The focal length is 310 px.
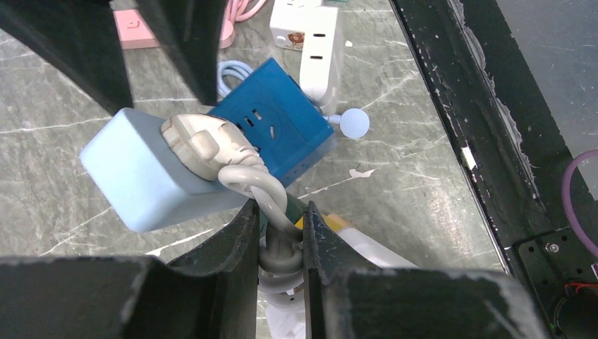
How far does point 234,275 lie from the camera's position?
78mm

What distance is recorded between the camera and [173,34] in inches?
5.68

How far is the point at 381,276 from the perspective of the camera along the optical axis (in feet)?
0.11

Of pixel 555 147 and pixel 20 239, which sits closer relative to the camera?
pixel 555 147

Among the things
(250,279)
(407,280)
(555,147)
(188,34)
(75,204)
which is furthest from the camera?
(75,204)

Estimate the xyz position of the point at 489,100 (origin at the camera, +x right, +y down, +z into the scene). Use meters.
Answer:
(0.246, -0.091, 0.389)

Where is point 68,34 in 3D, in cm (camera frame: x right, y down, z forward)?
(-12.6, -7.5, 16.5)

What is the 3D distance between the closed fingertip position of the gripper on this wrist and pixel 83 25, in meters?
0.16

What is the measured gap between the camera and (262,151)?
173mm

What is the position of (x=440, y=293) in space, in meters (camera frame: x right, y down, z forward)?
(0.015, 0.013, 0.032)

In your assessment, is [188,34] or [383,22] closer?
[188,34]

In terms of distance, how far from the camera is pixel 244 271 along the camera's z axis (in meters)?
0.09

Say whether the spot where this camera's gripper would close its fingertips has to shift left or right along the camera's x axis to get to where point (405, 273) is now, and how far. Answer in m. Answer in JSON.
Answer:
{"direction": "right", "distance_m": 0.018}

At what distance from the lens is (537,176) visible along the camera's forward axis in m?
0.37

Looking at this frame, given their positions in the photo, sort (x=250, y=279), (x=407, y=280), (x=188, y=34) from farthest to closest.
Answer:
(x=188, y=34)
(x=250, y=279)
(x=407, y=280)

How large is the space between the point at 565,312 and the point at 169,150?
445 mm

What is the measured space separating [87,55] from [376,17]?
36.0 centimetres

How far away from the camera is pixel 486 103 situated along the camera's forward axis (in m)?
0.39

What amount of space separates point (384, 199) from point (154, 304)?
0.37 metres

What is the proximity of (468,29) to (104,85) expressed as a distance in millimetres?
421

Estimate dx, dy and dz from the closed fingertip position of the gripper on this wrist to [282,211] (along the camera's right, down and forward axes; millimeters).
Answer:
(-1, 0, -20)

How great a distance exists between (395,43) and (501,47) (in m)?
0.13

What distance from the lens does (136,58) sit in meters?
0.44

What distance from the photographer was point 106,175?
112 mm

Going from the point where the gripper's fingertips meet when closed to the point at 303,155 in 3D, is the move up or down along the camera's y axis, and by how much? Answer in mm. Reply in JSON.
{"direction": "up", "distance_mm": 27}

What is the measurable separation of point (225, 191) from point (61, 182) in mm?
430

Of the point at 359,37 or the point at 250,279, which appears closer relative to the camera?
the point at 250,279
